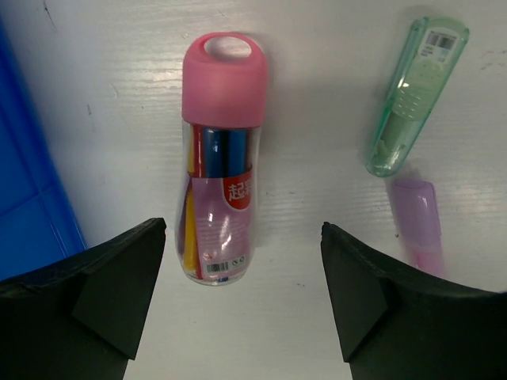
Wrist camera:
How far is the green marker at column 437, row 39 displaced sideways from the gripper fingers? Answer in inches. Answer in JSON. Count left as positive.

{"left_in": -3.8}

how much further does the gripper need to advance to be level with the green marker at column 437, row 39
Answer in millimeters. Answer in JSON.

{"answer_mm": 72}

